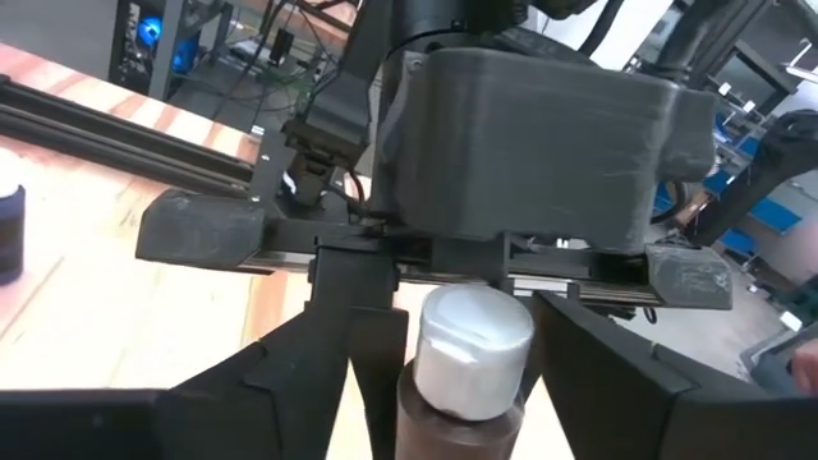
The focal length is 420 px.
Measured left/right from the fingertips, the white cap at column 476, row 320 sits 4 mm to the right.
